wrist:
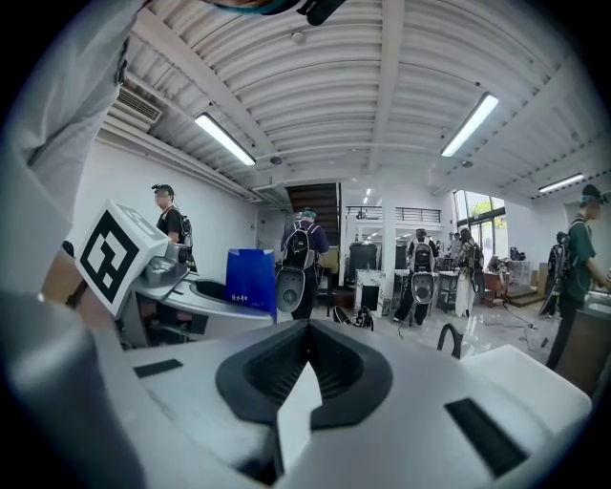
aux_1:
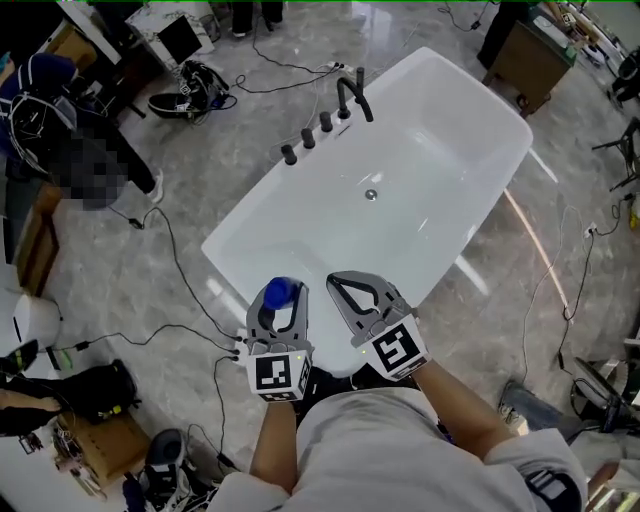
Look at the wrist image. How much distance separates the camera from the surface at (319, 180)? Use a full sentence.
From where the picture was taken, the surface at (319, 180) is about 3.03 metres away.
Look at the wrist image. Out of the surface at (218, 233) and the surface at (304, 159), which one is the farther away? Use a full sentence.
Measured from the camera, the farther of the surface at (218, 233) and the surface at (304, 159) is the surface at (218, 233).
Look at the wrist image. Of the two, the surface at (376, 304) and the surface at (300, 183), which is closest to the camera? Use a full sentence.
The surface at (376, 304) and the surface at (300, 183) differ in depth, and the closer of them is the surface at (376, 304).
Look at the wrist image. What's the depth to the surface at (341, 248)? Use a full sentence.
The surface at (341, 248) lies at roughly 3.12 metres from the camera.
